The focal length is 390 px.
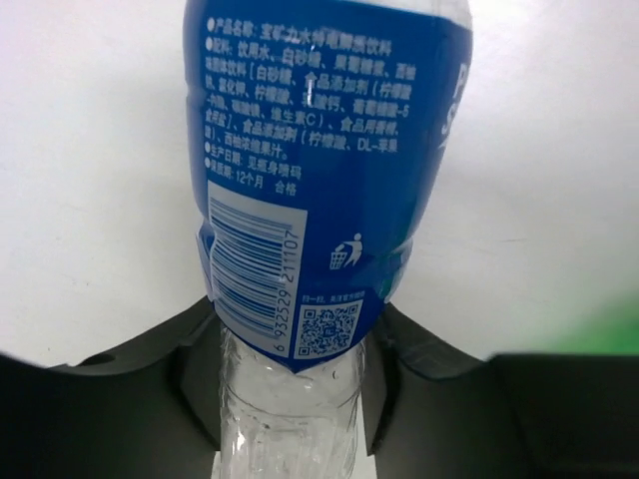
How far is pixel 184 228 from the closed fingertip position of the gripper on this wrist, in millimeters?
75

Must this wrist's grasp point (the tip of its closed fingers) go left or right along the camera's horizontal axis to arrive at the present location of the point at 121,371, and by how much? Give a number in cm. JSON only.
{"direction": "left", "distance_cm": 2.3}

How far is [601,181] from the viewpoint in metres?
0.17

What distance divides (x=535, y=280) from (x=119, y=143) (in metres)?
0.21

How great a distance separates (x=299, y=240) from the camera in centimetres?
7.2

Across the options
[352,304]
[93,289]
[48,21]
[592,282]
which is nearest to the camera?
[352,304]

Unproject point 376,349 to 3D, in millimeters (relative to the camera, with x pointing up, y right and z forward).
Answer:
(-24, 14, 87)

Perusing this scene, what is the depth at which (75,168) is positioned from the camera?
0.18 meters

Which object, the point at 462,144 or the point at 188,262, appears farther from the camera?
the point at 188,262

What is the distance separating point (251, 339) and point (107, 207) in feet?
0.45

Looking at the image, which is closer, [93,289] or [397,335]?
[397,335]

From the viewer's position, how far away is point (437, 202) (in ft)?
0.57

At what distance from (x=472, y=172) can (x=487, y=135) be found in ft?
0.05

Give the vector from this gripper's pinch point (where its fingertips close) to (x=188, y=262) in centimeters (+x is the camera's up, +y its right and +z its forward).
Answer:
(0.7, -5.8, 5.0)

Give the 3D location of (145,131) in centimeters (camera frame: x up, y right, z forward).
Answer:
(5.0, -7.4, 17.2)

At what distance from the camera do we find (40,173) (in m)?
0.18

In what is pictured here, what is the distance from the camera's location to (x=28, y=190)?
0.621 ft

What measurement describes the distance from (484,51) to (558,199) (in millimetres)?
72

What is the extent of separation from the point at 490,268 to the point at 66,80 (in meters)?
0.21

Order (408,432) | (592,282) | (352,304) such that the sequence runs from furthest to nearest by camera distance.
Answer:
(592,282), (352,304), (408,432)

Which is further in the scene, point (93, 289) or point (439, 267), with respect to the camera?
point (93, 289)

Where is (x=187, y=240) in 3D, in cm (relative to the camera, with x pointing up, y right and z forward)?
(0.1, -6.2, 19.4)

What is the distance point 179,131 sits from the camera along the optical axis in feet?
0.56

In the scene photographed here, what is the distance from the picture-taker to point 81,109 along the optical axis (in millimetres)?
170

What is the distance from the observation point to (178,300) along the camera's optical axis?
0.691ft

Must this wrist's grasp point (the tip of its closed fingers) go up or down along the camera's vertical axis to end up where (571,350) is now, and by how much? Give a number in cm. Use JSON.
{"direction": "down", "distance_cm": 4.0}

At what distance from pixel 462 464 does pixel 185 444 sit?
0.05m
